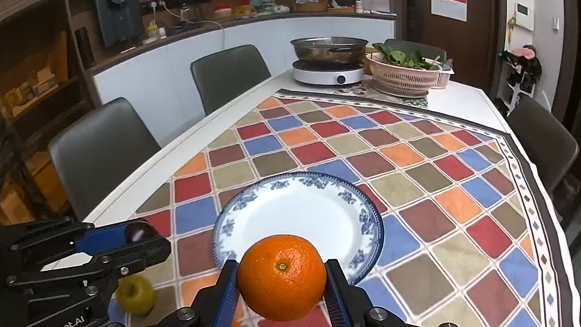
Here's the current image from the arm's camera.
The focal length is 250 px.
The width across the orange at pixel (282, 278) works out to 4 centimeters.
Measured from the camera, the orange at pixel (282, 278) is 9 centimeters away.
